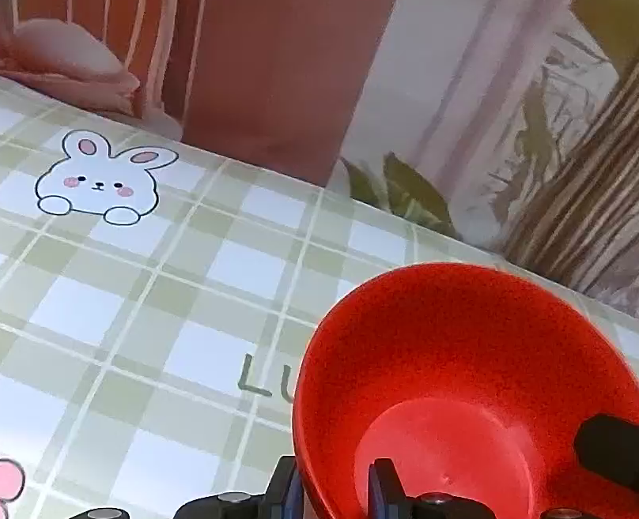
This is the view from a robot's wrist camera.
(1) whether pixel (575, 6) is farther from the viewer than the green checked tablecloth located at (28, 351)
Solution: Yes.
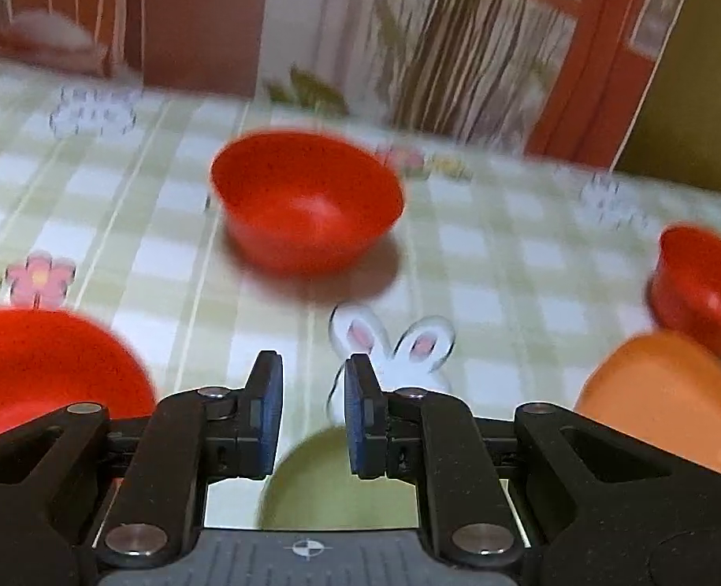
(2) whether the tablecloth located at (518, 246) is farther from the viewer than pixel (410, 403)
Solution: Yes.
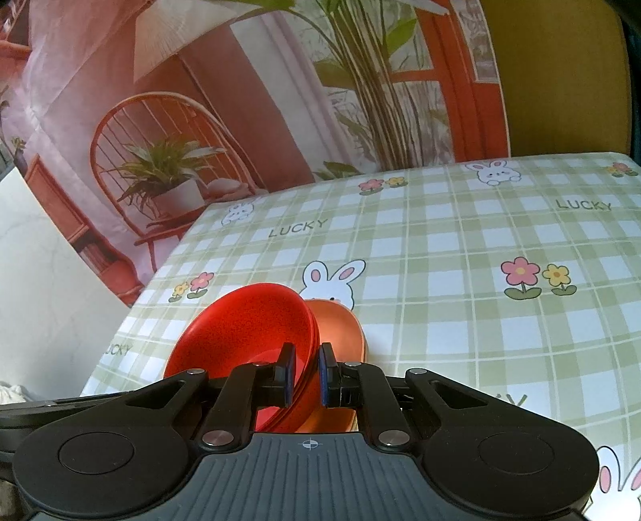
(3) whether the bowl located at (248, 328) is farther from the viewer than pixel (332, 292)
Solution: No.
